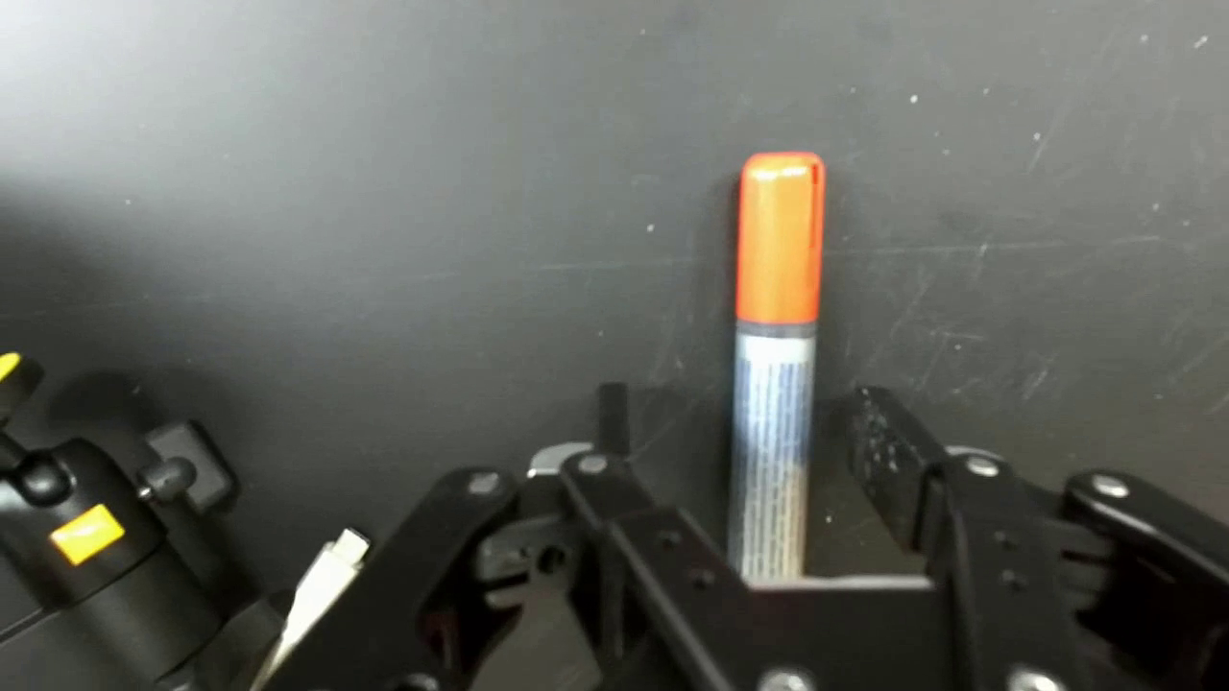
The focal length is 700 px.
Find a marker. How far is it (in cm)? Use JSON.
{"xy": [783, 176], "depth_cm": 15.2}
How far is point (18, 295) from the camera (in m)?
0.179
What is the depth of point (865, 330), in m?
0.171
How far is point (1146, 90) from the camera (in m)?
0.156
